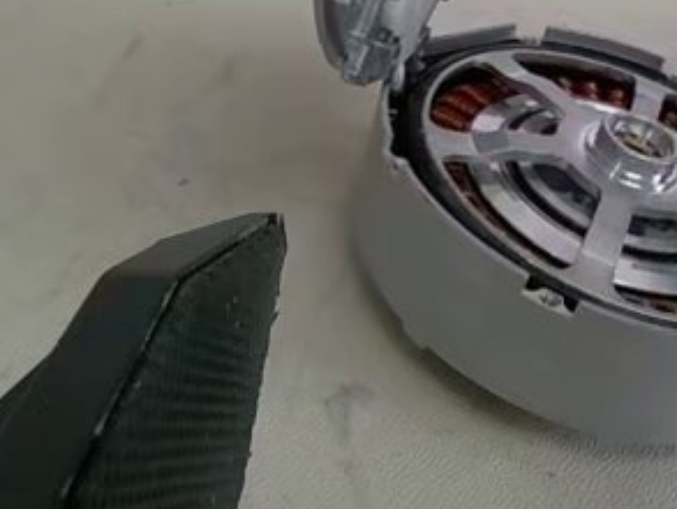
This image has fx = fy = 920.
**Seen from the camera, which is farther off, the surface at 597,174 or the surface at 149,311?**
surface at 597,174

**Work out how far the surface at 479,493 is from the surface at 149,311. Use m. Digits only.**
0.082

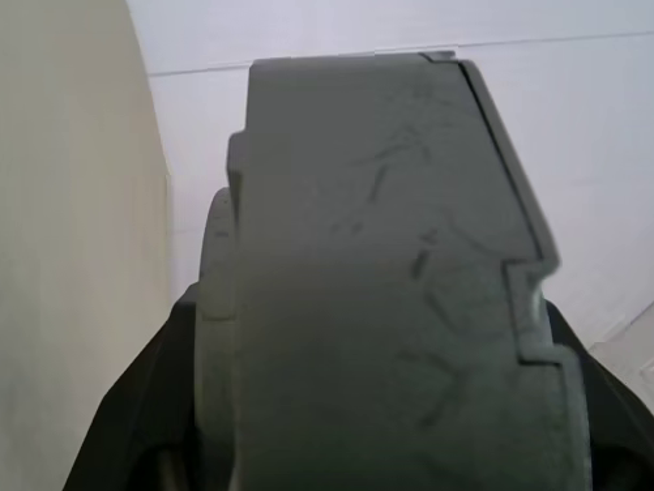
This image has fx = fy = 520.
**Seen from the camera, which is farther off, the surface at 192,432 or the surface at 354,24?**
surface at 354,24

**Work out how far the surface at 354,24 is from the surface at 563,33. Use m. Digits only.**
0.252

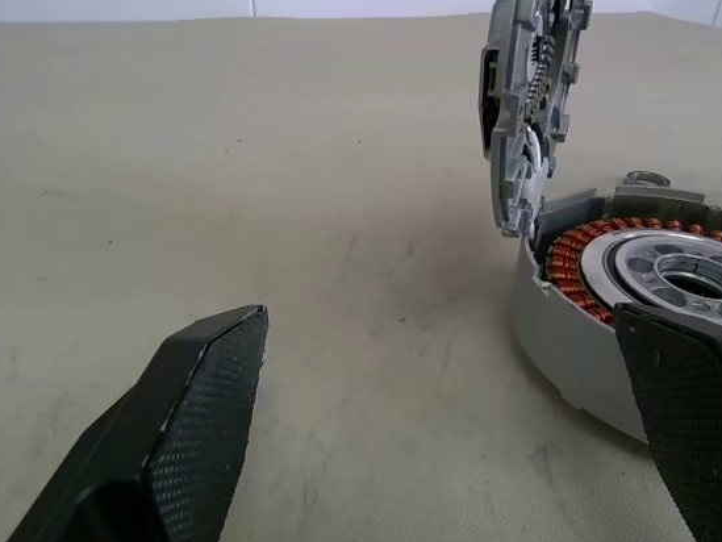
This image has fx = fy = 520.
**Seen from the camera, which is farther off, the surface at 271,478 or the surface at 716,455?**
surface at 271,478

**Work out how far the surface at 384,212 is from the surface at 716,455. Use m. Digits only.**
0.159

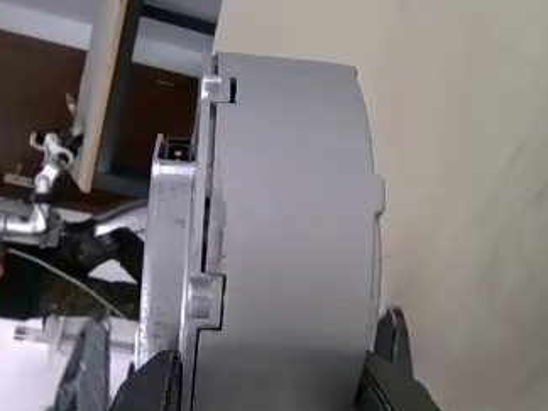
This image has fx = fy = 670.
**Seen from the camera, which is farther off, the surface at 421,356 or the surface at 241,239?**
surface at 421,356

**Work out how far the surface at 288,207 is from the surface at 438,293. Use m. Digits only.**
0.197

